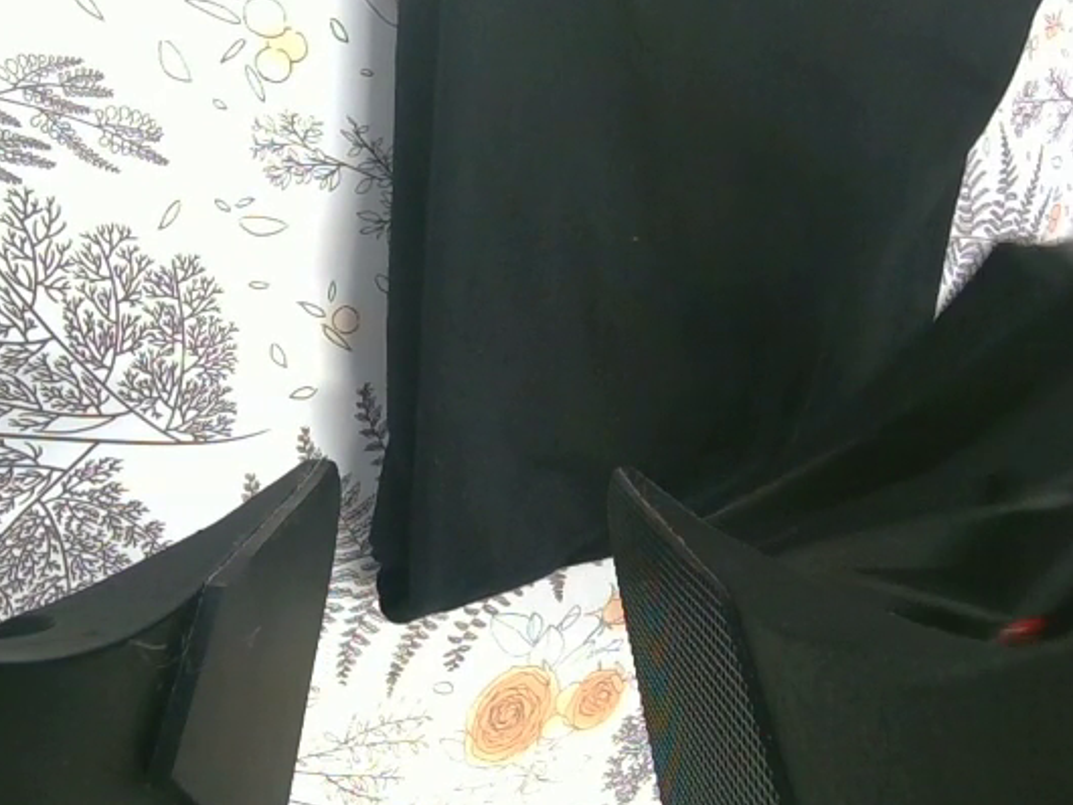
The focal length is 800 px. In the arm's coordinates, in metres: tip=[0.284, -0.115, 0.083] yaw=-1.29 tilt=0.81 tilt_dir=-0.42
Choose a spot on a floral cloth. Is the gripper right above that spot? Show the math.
Floral cloth: at (118, 102)
Spot straight below the gripper: (319, 392)
Error right in the picture ≈ -0.040 m
Error up in the picture ≈ 0.070 m
Picture right, in the arm's axes = (cos(yaw), sin(yaw)) = (cos(-1.29), sin(-1.29)) = (0.277, -0.961)
Picture up, in the arm's axes = (-sin(yaw), cos(yaw)) = (0.961, 0.277)
Move = error right × picture right + error up × picture up = -0.040 × (0.277, -0.961) + 0.070 × (0.961, 0.277) = (0.056, 0.058) m
Goal = tip + move = (0.284, -0.115) + (0.056, 0.058) = (0.340, -0.057) m
Distance to move = √(0.056² + 0.058²) = 0.081 m
Lined up (within 0.02 m)? 0.081 ≥ 0.02, so no
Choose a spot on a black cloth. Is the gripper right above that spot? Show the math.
Black cloth: at (689, 116)
Spot straight below the gripper: (319, 392)
Error right in the picture ≈ 0.119 m
Error up in the picture ≈ 0.071 m
Picture right, in the arm's axes = (cos(yaw), sin(yaw)) = (cos(-1.29), sin(-1.29)) = (0.277, -0.961)
Picture up, in the arm's axes = (-sin(yaw), cos(yaw)) = (0.961, 0.277)
Move = error right × picture right + error up × picture up = 0.119 × (0.277, -0.961) + 0.071 × (0.961, 0.277) = (0.101, -0.095) m
Goal = tip + move = (0.284, -0.115) + (0.101, -0.095) = (0.385, -0.210) m
Distance to move = √(0.101² + (-0.095)²) = 0.139 m
Lined up (within 0.02 m)? 0.139 ≥ 0.02, so no
